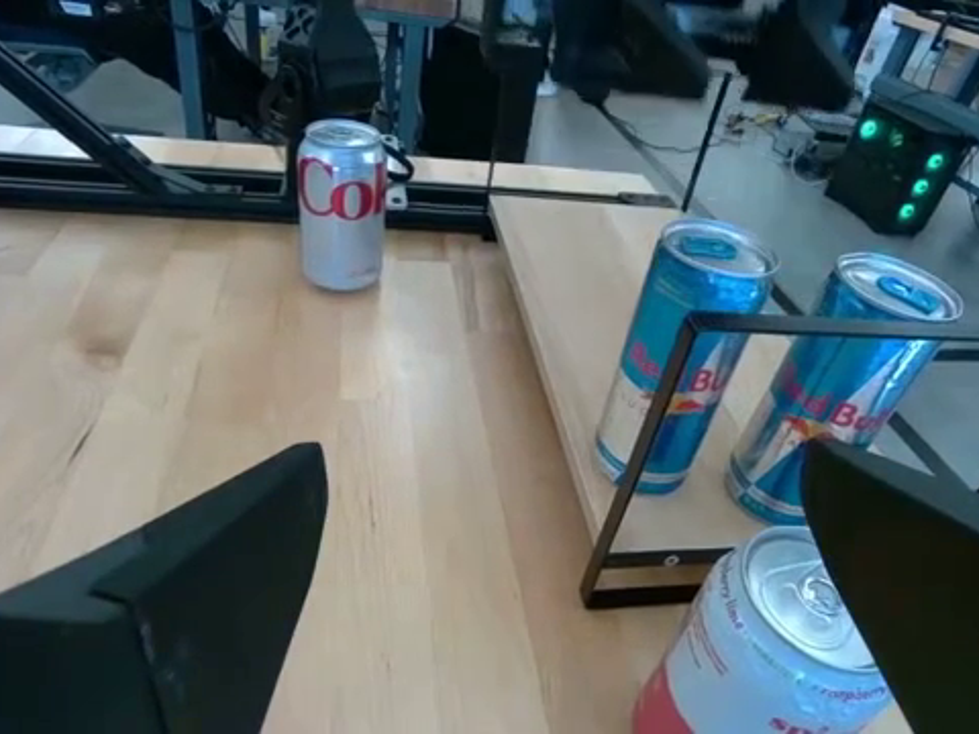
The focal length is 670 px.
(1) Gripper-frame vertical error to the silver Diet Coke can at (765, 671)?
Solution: down: 10.6 centimetres
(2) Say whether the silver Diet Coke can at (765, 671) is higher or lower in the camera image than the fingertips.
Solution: lower
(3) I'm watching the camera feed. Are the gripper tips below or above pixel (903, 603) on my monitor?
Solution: above
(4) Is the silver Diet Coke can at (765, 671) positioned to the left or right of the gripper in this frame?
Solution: right
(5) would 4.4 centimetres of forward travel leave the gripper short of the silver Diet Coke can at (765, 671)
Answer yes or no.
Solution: yes
